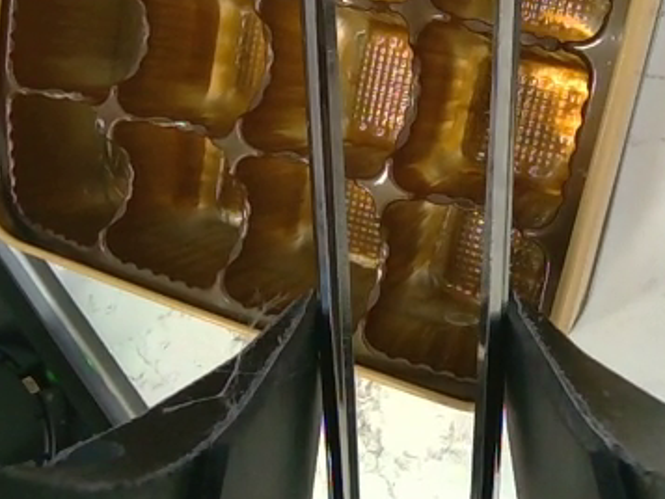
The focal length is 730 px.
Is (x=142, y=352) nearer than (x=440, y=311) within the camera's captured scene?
No

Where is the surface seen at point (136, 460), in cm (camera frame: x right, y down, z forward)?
(-1.9, 2.0, 7.4)

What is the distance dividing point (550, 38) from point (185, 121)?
0.104 meters

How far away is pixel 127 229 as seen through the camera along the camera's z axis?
22.7cm

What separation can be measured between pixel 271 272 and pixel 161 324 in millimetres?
92

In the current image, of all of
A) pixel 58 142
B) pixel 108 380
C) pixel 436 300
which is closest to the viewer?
pixel 436 300

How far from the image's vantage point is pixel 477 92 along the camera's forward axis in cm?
20.4

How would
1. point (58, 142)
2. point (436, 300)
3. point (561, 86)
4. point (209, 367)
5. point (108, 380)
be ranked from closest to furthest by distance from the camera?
1. point (561, 86)
2. point (436, 300)
3. point (58, 142)
4. point (209, 367)
5. point (108, 380)

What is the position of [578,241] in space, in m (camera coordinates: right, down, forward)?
(0.054, -0.002, 0.156)

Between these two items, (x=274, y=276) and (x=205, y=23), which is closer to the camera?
(x=274, y=276)

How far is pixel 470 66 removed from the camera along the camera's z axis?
0.196 m

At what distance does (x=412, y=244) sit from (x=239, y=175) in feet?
0.170

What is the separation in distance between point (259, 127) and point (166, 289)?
0.053 meters

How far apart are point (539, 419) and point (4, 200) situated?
0.194m

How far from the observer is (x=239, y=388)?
0.099m

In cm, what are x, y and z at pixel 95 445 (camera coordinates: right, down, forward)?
(-2.5, 2.1, 8.2)

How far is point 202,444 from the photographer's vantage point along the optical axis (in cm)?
8.0

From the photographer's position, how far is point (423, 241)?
8.47 inches

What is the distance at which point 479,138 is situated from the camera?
0.210 m

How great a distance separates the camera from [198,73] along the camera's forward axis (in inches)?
9.38

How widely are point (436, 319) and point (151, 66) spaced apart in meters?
0.111

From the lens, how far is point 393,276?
0.200m
